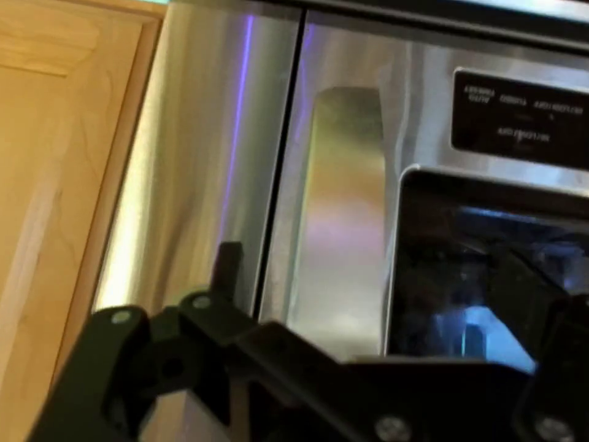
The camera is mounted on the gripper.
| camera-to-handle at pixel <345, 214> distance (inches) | 7 |
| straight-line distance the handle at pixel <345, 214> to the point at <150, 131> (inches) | 5 |
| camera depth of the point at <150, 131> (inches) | 9 |
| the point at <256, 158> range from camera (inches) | 9 |
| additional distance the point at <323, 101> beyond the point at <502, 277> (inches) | 3 |
